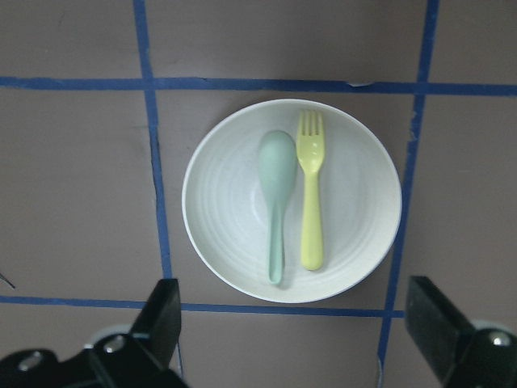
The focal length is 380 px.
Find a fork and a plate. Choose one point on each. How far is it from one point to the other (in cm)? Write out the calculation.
Fork: pixel (311, 132), depth ≈ 33.0 cm
Plate: pixel (223, 205), depth ≈ 36.1 cm
Offset in the image plane ≈ 10.3 cm
Depth offset = 36.1 - 33.0 = 3.1 cm
Straight-line distance = √(offset in the image plane² + depth offset²) = √(10.3² + 3.1²) = 10.8 cm
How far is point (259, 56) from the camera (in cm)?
31.9
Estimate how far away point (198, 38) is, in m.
0.315
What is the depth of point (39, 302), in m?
0.415
